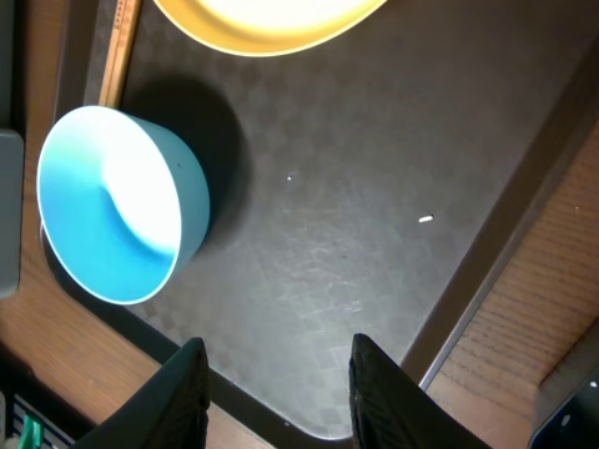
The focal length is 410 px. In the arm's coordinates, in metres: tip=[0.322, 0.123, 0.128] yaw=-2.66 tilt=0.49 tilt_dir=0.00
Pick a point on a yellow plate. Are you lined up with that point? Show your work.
Yellow plate: at (242, 26)
Going straight down, the gripper lands at: (383, 240)
Gap right in the image ~ -0.081 m
Gap up in the image ~ 0.113 m
Image right, in the arm's axes = (cos(yaw), sin(yaw)) = (cos(-2.66), sin(-2.66)) = (-0.886, -0.463)
Image up, in the arm's axes = (-sin(yaw), cos(yaw)) = (0.463, -0.886)
Move = gap right * image right + gap up * image up = -0.081 * (-0.886, -0.463) + 0.113 * (0.463, -0.886) = (0.124, -0.063) m
Goal = tip + move = (0.322, 0.123) + (0.124, -0.063) = (0.446, 0.060) m
Length of the move = sqrt(0.124**2 + (-0.063)**2) = 0.139 m
Lined up (within 0.02 m)? 0.139 >= 0.02, so no
